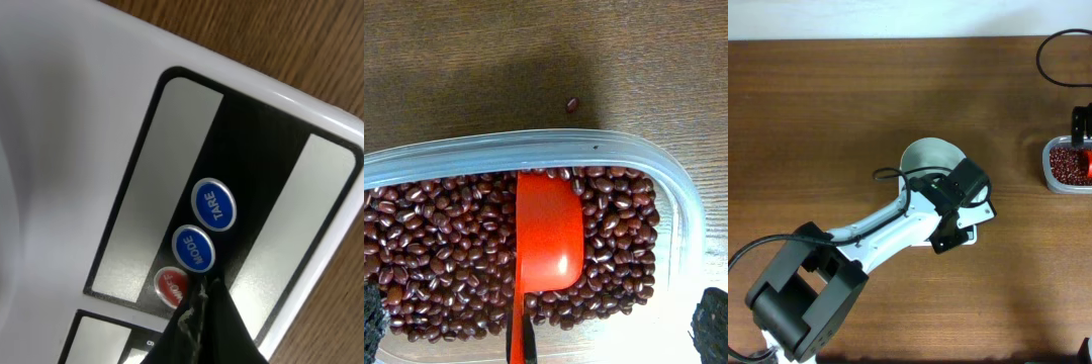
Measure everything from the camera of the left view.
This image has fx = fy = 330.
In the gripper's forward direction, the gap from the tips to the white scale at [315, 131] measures 0.8 cm.
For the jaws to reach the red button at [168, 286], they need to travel 1.2 cm to the left, 0.4 cm up and 0.1 cm forward.
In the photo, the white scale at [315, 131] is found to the right of the gripper.
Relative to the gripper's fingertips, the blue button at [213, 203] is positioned 0.1 cm to the right, 2.9 cm up and 0.4 cm forward.
